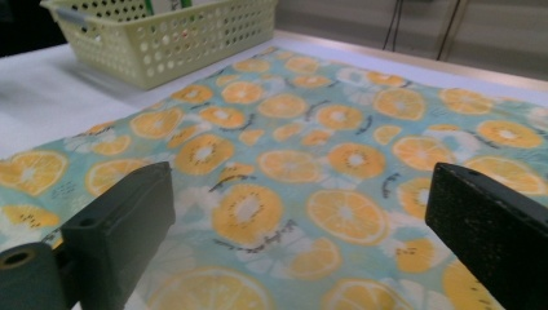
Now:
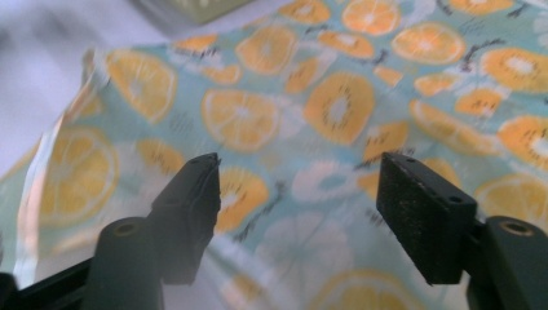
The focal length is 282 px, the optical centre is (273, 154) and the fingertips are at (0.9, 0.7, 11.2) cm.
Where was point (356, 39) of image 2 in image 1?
[229, 113]
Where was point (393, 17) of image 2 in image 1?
[258, 92]
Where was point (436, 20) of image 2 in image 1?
[286, 91]
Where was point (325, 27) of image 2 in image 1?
[207, 104]
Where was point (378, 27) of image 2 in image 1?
[248, 98]
